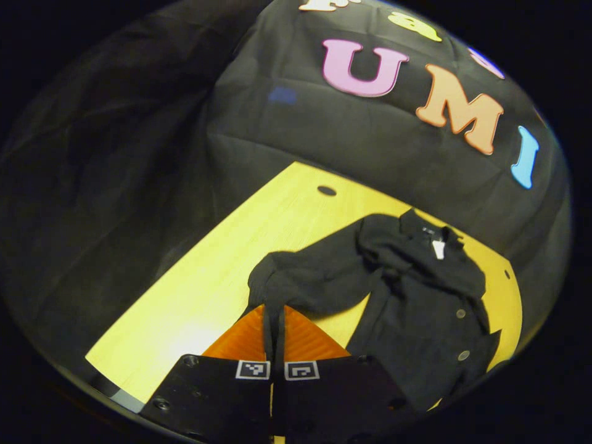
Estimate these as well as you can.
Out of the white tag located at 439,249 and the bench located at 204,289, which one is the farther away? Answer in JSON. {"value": "white tag"}
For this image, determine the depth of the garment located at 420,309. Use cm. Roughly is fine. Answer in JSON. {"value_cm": 21}
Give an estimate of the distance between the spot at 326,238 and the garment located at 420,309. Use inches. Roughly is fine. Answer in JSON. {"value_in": 8}
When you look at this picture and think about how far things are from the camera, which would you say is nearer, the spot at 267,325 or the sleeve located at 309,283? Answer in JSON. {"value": "spot at 267,325"}
